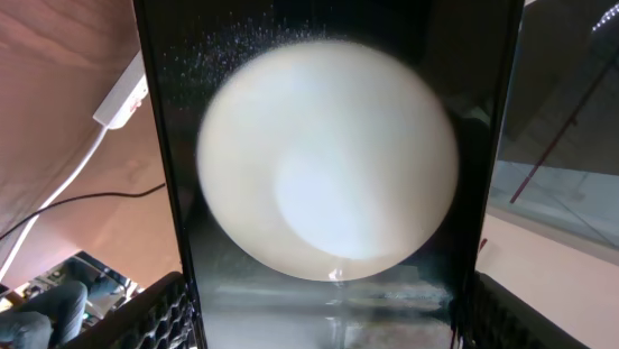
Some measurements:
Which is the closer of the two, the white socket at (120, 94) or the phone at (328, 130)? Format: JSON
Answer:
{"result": "phone"}
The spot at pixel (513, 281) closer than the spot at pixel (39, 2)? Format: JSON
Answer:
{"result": false}
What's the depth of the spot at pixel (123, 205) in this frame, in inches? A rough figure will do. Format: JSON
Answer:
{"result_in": 37}
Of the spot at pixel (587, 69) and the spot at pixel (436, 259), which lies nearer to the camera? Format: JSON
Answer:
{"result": "spot at pixel (436, 259)"}
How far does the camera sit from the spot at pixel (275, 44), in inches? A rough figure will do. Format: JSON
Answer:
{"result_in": 3}
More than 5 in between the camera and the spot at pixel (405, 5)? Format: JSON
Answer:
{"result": false}
